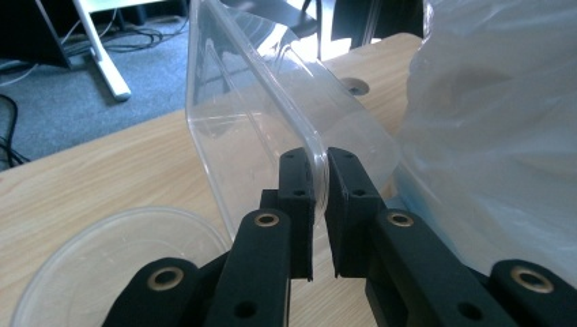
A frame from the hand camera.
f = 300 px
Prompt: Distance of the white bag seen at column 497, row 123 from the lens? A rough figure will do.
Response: ~15 cm

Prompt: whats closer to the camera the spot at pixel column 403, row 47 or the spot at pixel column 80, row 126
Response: the spot at pixel column 403, row 47

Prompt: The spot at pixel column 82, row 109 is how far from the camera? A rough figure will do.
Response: ~126 cm

